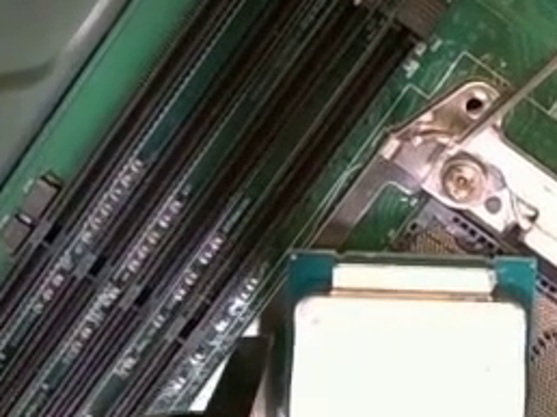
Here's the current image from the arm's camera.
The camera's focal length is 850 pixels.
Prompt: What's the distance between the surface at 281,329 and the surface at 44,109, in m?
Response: 0.059

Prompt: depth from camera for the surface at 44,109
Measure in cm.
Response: 15.9

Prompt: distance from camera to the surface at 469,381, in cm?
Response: 15.2

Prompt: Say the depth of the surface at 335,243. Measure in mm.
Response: 160

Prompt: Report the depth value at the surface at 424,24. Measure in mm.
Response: 132

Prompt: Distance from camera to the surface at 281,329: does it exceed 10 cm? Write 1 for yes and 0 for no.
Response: 1

